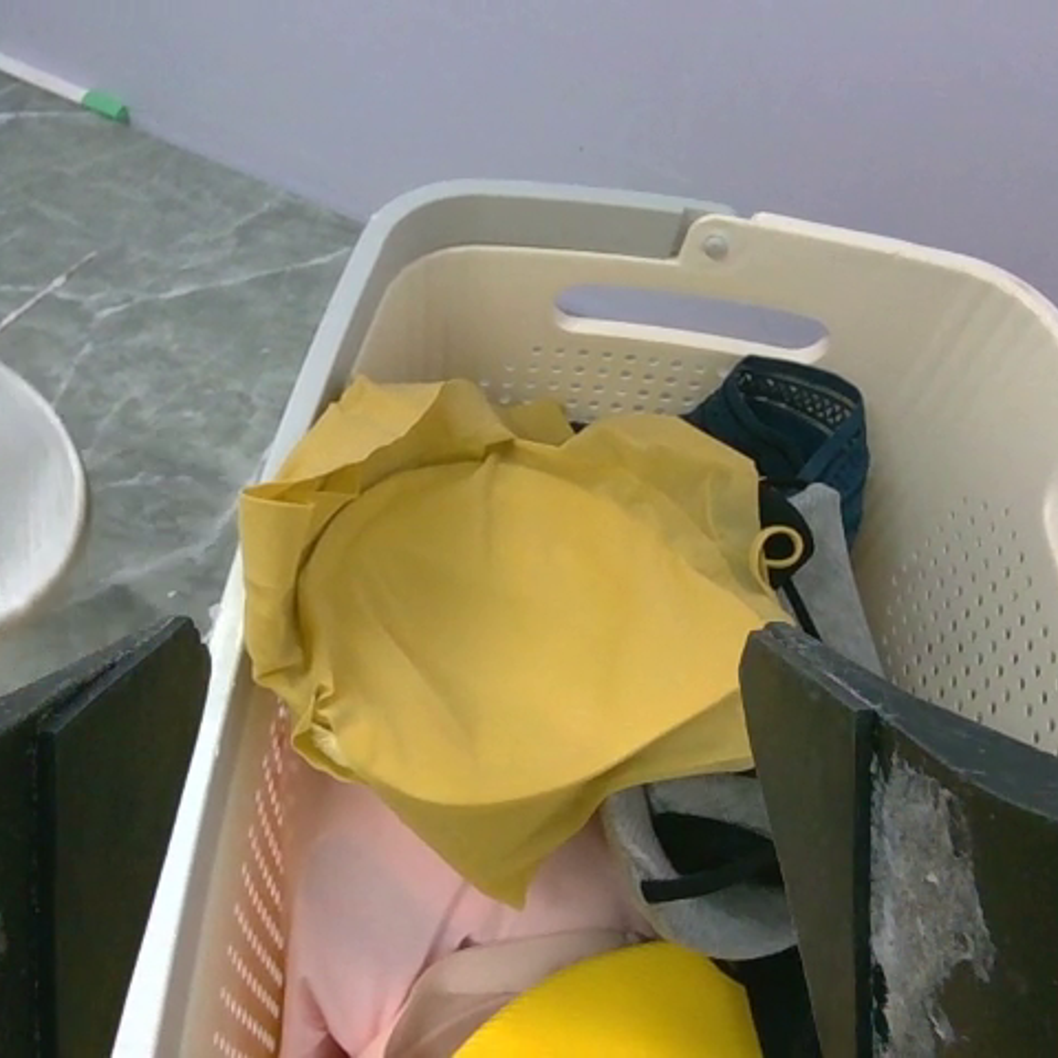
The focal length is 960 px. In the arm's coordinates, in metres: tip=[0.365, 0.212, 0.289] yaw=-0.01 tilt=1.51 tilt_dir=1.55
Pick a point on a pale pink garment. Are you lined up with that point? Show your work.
Pale pink garment: pixel (391, 913)
Going straight down, the gripper lands at: (431, 908)
Error right in the picture ≈ -0.012 m
Error up in the picture ≈ -0.002 m
Picture right, in the arm's axes = (cos(yaw), sin(yaw)) = (cos(-0.01), sin(-0.01)) = (1.000, -0.010)
Picture up, in the arm's axes = (-sin(yaw), cos(yaw)) = (0.010, 1.000)
Move = error right × picture right + error up × picture up = -0.012 × (1.000, -0.010) + (-0.002) × (0.010, 1.000) = (-0.012, -0.002) m
Target = tip + move = (0.365, 0.212) + (-0.012, -0.002) = (0.353, 0.210) m
Length of the move = √((-0.012)² + (-0.002)²) = 0.012 m
Lined up (within 0.02 m)? 0.012 < 0.02, so yes
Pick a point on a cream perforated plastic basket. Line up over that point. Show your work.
Cream perforated plastic basket: pixel (955, 347)
Going straight down, the gripper lands at: (431, 908)
Error right in the picture ≈ 0.195 m
Error up in the picture ≈ 0.210 m
Picture right, in the arm's axes = (cos(yaw), sin(yaw)) = (cos(-0.01), sin(-0.01)) = (1.000, -0.010)
Picture up, in the arm's axes = (-sin(yaw), cos(yaw)) = (0.010, 1.000)
Move = error right × picture right + error up × picture up = 0.195 × (1.000, -0.010) + 0.210 × (0.010, 1.000) = (0.197, 0.208) m
Target = tip + move = (0.365, 0.212) + (0.197, 0.208) = (0.562, 0.420) m
Length of the move = √(0.197² + 0.208²) = 0.286 m
Lined up to begin with (within 0.02 m)? 0.286 ≥ 0.02, so no
